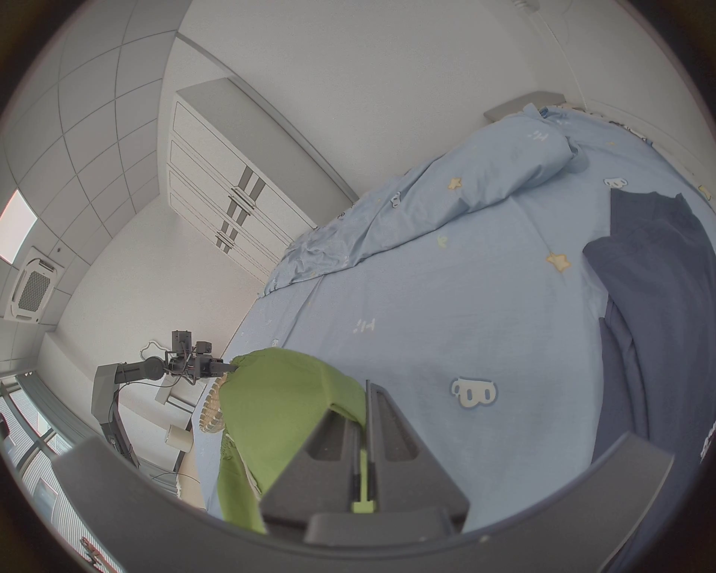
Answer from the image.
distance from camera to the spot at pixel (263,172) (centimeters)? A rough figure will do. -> Estimated at 106 cm.
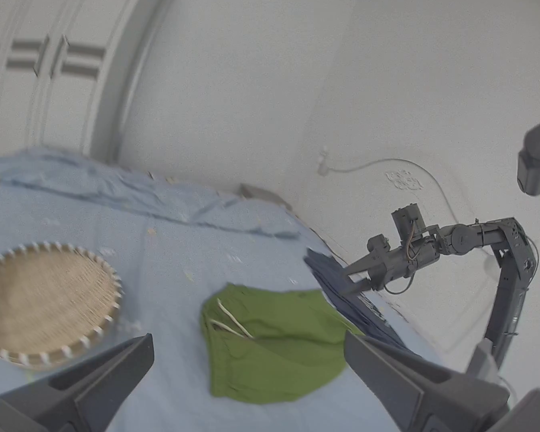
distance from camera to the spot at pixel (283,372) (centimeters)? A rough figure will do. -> Estimated at 31 cm.
